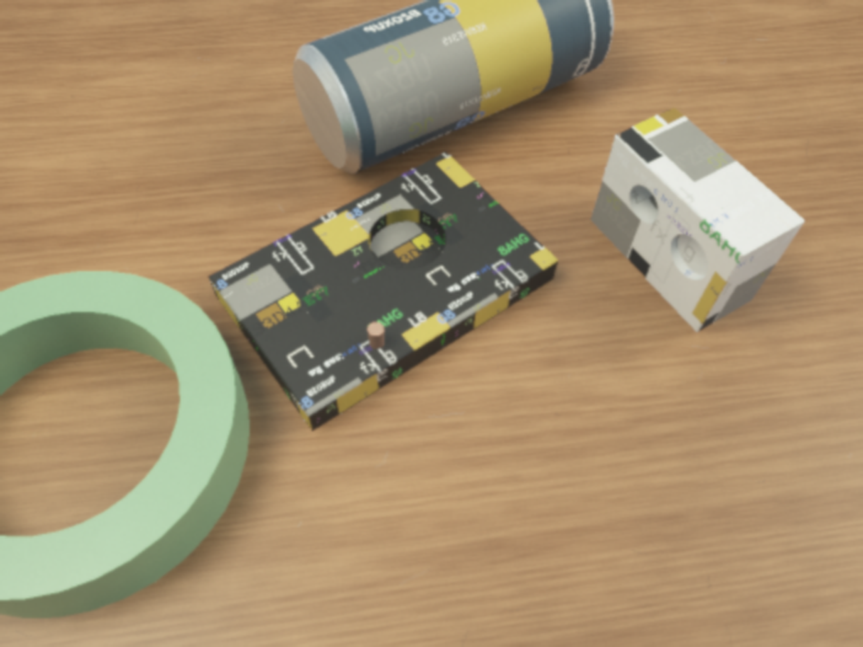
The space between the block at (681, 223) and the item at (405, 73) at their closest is 6 cm.
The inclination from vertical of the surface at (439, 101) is 16°.
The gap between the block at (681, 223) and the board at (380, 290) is 3 cm.
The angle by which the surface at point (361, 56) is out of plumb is 76°.
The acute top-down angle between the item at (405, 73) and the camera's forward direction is 56°.
